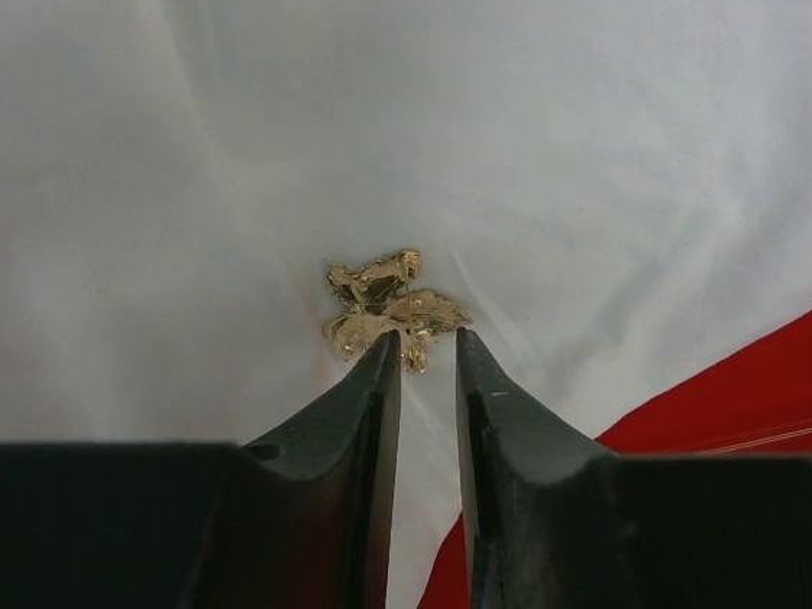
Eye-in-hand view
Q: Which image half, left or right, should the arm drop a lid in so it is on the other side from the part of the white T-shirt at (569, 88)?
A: Left.
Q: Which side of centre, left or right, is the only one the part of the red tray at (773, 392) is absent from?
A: Left.
